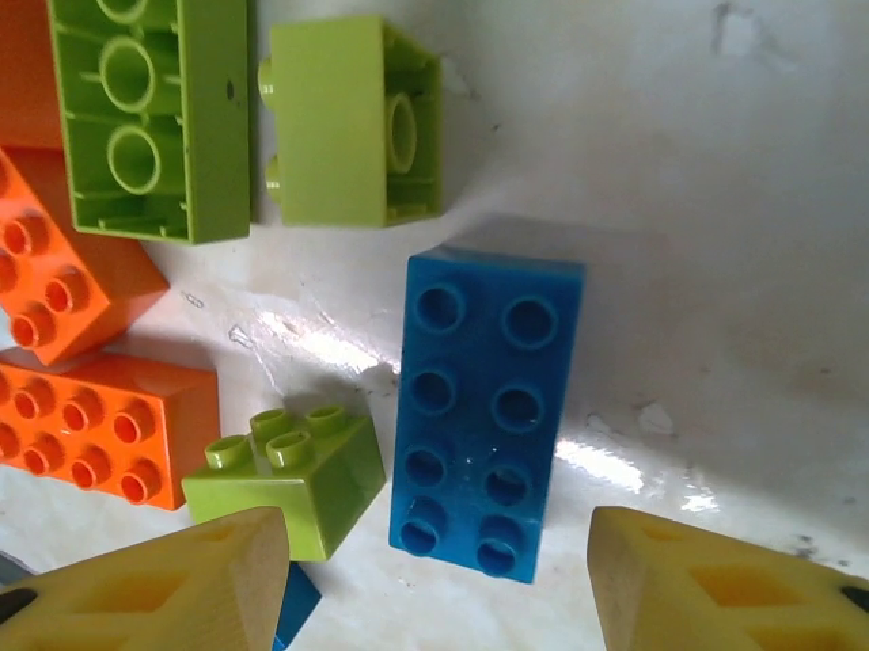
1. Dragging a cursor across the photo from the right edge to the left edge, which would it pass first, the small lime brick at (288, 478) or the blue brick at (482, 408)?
the blue brick
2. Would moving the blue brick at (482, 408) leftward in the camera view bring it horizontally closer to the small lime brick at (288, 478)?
yes
